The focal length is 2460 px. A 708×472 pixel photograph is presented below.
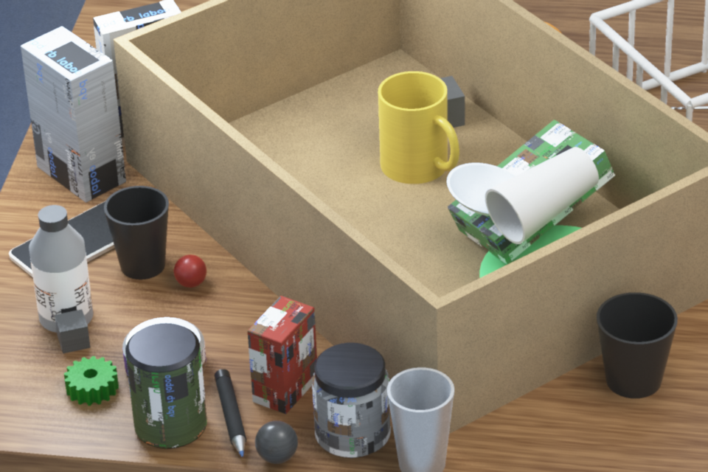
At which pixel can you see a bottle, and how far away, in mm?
(59, 268), 2569 mm

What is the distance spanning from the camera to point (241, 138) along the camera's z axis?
8.536 feet

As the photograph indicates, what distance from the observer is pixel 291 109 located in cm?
293.2

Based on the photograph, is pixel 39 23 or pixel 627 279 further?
pixel 39 23

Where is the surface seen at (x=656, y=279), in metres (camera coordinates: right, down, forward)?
(0.315, 0.046, 2.561)

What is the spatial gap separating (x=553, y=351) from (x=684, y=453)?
0.17m

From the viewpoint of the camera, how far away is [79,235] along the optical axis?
8.489 ft

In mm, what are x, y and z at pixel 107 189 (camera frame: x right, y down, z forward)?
(-282, -54, 2816)

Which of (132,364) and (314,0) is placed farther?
(314,0)

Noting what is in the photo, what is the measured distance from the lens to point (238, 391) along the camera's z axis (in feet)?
8.34

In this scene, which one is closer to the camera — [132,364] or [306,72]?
[132,364]

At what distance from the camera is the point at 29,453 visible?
2.48 m

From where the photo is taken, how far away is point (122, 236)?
2647mm

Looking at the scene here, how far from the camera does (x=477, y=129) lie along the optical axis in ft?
9.47

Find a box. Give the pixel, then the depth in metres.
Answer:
(282, 354), 2.461 metres

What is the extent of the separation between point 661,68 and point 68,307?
821 millimetres

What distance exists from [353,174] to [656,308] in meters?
0.46

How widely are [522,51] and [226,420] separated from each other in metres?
0.60

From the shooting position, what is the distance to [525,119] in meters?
2.85
